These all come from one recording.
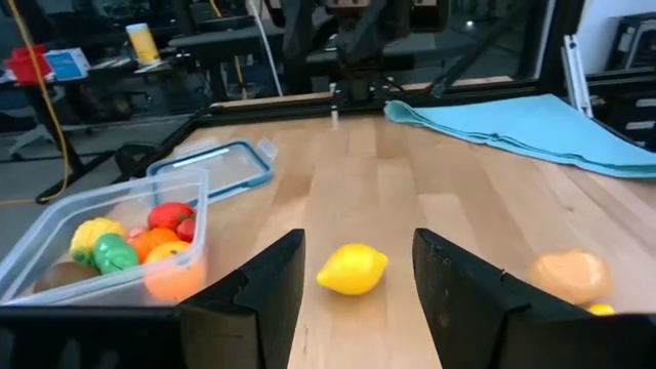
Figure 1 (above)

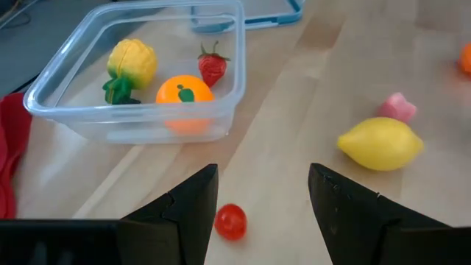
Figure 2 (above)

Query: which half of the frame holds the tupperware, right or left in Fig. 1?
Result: left
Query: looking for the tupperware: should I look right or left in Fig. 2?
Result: left
